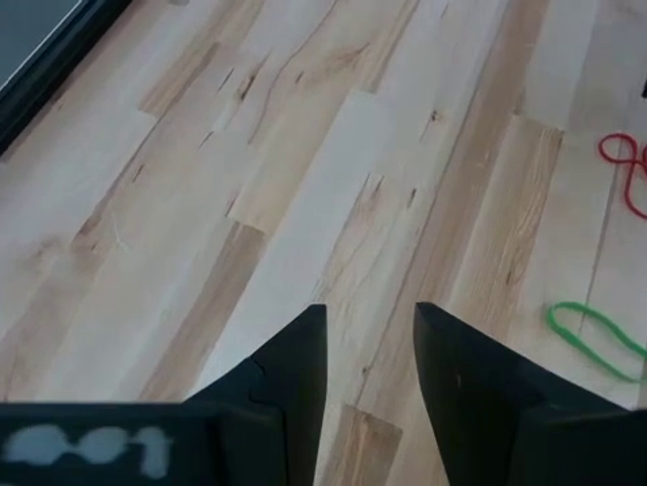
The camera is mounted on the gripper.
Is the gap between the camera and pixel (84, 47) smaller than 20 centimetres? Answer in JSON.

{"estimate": false}

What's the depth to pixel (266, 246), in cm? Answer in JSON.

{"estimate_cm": 31.6}

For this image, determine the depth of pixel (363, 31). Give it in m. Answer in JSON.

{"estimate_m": 0.394}

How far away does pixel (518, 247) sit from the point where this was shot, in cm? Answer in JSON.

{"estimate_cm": 31.2}

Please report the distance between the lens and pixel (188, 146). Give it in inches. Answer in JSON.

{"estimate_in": 13.8}

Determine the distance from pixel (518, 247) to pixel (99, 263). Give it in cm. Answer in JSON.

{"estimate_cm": 30.0}

